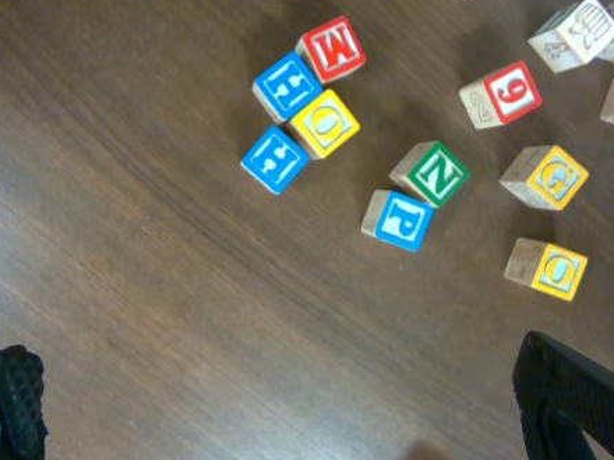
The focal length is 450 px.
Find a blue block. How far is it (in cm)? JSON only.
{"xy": [278, 159], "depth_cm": 27.1}
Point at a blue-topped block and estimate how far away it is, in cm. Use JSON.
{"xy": [286, 88], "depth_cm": 26.9}
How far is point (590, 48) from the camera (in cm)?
27.9
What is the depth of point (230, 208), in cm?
30.2
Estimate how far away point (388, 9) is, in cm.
30.0
